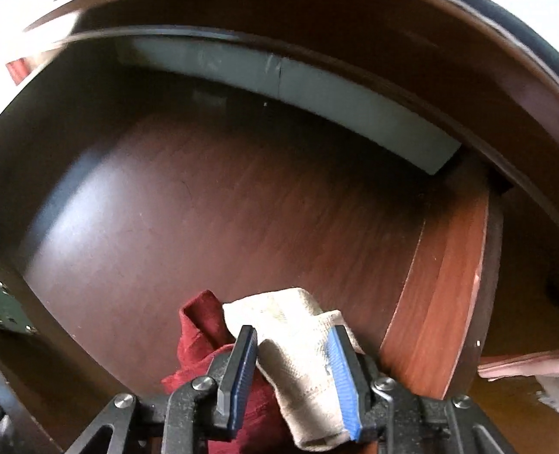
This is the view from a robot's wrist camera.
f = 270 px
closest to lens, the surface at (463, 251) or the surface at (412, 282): The surface at (463, 251).
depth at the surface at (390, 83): 96 millimeters.
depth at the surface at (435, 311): 112 millimeters.
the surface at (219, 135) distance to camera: 215 millimeters.
